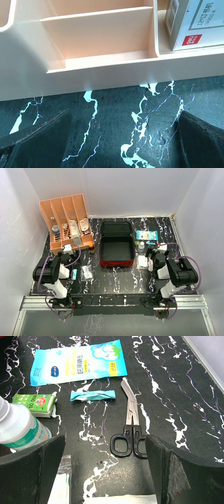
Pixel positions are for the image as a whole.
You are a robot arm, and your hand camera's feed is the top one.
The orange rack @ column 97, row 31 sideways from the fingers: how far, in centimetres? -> left: 2.0 cm
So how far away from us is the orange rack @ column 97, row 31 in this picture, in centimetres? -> ~13.9 cm
